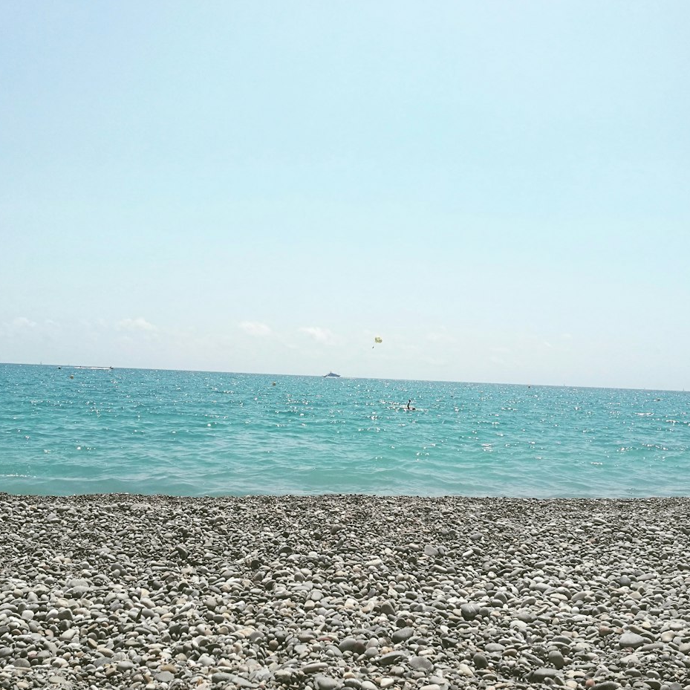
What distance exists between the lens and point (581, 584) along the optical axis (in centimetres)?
765

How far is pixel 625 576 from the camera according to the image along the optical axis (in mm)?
7848

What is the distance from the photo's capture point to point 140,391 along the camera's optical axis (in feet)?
245

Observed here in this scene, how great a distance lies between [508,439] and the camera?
3318cm

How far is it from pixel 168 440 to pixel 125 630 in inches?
843

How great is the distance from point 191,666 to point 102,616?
1.57 meters

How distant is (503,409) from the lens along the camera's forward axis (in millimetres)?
71480

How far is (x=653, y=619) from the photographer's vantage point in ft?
21.4

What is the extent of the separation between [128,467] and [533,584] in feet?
50.1

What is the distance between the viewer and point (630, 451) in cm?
2988

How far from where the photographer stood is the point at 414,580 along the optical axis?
7602 mm

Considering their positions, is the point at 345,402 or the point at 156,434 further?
the point at 345,402

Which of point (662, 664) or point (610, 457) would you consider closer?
point (662, 664)

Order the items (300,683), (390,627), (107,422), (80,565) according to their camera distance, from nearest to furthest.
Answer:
1. (300,683)
2. (390,627)
3. (80,565)
4. (107,422)

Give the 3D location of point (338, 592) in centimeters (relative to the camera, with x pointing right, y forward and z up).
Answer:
(-8, 717, -320)

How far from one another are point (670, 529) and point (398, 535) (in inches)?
218

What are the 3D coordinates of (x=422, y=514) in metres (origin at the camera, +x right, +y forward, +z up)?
(1.56, 11.05, -3.39)

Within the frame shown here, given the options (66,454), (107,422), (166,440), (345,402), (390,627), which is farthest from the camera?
(345,402)

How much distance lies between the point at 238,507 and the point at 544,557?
5788 mm

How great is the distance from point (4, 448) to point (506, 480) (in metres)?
19.1

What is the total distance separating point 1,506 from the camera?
1086 centimetres

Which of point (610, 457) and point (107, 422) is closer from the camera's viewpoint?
point (610, 457)

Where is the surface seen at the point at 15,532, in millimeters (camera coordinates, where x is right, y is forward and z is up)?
(-5375, 9124, -3083)
